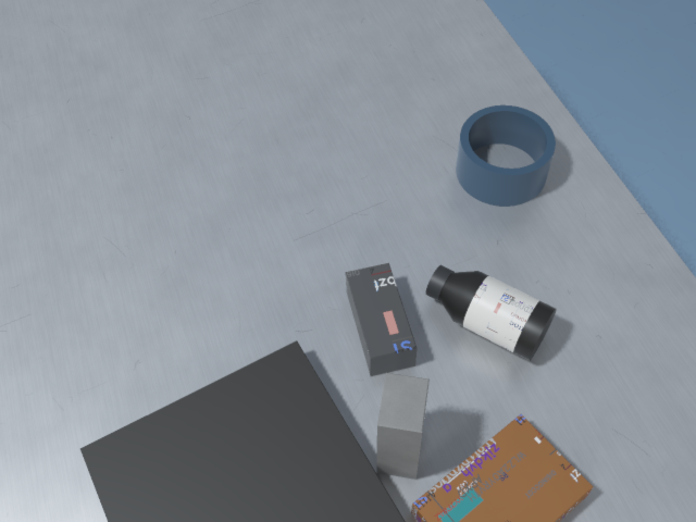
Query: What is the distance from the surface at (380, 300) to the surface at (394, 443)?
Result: About 14.8cm
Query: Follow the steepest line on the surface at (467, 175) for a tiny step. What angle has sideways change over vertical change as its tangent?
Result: About 0°
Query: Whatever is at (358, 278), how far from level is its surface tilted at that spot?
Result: About 0°
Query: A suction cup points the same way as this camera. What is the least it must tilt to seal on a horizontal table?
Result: About 34°
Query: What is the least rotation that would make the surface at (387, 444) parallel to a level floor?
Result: About 90°
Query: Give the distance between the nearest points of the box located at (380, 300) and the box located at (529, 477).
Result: About 9.3cm
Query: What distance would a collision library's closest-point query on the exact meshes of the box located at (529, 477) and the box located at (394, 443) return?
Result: About 1.7cm
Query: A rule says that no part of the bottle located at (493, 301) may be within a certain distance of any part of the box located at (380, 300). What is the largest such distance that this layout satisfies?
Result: About 2.5cm
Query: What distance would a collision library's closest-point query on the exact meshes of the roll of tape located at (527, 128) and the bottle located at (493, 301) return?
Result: About 10.3cm
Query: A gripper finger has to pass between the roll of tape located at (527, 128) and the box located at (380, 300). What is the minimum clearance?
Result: About 13.4cm
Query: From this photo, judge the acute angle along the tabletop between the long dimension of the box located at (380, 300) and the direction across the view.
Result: About 76°
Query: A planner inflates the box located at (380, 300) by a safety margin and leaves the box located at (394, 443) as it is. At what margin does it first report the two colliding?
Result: About 4.6cm
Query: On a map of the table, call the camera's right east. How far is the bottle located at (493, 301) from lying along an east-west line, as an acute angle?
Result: About 33°
